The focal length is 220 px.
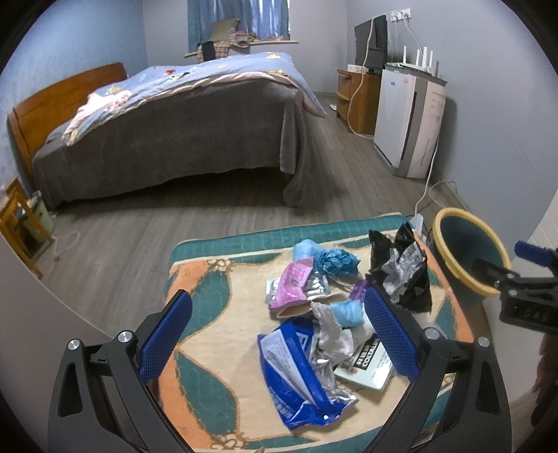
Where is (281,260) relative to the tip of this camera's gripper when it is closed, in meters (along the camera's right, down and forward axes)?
(0.004, 0.018, 0.247)

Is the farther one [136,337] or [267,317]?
[267,317]

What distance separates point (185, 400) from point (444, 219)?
0.633m

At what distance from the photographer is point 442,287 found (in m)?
0.303

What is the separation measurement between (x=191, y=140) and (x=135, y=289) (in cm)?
58.3

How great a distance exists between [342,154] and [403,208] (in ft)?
1.737

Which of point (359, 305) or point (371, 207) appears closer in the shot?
point (359, 305)

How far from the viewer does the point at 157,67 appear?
4.869 ft

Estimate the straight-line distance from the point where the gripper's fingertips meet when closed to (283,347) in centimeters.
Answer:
14.1

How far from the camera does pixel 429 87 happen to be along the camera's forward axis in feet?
2.142

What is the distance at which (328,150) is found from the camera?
4.064 ft

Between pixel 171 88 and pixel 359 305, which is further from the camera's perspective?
pixel 171 88

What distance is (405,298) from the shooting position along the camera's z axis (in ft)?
0.758

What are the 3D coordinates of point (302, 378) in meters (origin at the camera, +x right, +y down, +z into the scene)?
(0.026, 0.169, 0.203)

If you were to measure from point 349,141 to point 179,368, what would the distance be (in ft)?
5.014

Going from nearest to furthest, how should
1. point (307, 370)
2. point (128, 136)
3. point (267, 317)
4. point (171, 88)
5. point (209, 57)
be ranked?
1. point (307, 370)
2. point (267, 317)
3. point (171, 88)
4. point (128, 136)
5. point (209, 57)

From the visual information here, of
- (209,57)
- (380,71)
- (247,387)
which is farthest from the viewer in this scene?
(209,57)

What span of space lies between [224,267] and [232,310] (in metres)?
0.081

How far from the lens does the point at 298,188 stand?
0.838 metres

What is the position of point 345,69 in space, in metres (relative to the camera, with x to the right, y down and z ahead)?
(0.936, -2.309, 2.336)

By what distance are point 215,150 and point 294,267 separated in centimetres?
62.7

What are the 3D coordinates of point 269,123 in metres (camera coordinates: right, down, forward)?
(-0.034, -0.365, 0.674)

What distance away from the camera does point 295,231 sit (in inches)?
16.46

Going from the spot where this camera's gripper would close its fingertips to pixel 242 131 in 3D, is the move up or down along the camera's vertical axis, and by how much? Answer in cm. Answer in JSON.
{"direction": "up", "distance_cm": 38.6}

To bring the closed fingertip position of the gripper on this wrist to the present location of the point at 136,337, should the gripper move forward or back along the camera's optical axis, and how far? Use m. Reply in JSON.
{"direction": "back", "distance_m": 0.067}

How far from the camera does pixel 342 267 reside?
334 millimetres

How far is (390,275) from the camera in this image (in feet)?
0.871
